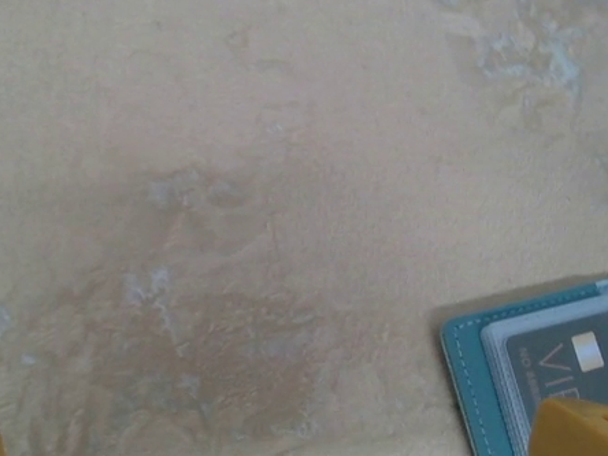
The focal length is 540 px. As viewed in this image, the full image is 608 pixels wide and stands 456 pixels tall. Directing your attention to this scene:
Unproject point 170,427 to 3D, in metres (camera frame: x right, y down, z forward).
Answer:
(-0.039, 0.058, 0.152)

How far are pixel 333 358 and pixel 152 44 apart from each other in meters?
0.121

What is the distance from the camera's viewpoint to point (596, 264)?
0.639 ft

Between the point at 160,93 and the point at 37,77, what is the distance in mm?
41

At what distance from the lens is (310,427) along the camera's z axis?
161mm

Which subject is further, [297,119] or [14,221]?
[297,119]

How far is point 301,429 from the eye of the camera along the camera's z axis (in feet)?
0.525

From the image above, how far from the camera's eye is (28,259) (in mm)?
155

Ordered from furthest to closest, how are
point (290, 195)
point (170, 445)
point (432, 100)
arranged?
point (432, 100) > point (290, 195) > point (170, 445)

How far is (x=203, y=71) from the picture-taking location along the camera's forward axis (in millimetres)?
182

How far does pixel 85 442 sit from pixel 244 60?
13.3 centimetres

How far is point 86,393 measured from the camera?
149mm

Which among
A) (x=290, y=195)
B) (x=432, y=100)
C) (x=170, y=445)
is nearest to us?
(x=170, y=445)

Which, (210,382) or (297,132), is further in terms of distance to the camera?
(297,132)

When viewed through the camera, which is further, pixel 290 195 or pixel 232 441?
pixel 290 195

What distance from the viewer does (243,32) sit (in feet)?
0.618

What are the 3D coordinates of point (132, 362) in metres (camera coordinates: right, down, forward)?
(-0.051, 0.040, 0.154)

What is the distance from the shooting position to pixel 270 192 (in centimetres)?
17.6

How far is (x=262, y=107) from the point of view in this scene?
183mm

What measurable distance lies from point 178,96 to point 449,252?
0.345 feet

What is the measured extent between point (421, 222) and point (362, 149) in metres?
0.032

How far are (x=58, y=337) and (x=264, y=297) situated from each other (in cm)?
6.3

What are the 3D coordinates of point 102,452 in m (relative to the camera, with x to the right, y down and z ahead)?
(-0.058, 0.064, 0.147)
